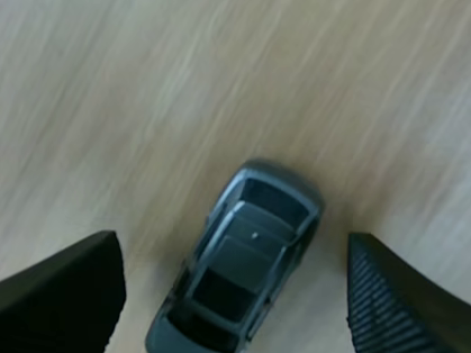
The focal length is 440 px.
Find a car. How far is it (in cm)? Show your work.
Position in the image: (262, 222)
Edges: (192, 254), (275, 298)
Size in pixels = sqrt((275 - 192)**2 + (298 - 254)**2) = 94 px
Actual size ~ 2.4 cm
Depth = focal length * actual size / size in pixels = 440 * 2.4 / 94 = 11.2 cm
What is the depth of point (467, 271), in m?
0.126
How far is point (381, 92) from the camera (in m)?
0.117
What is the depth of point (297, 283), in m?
0.130
